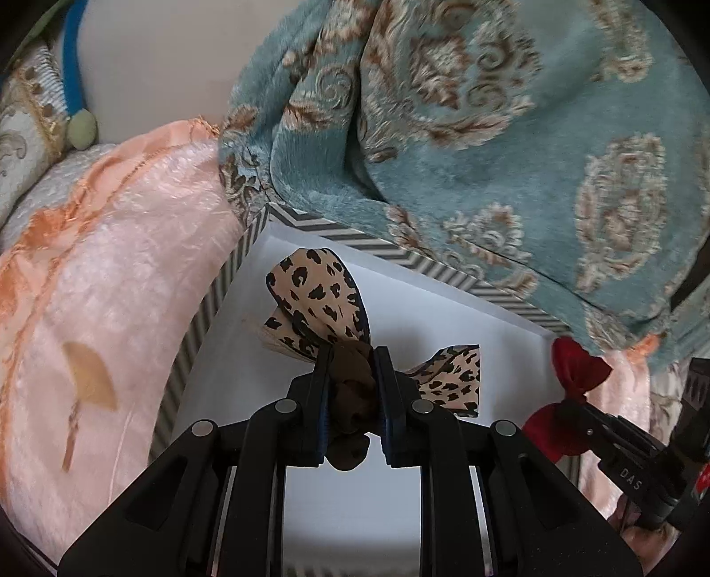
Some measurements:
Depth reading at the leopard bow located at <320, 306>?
12.4 cm

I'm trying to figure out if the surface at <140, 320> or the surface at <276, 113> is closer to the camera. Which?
the surface at <140, 320>

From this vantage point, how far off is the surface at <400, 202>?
25.6 cm

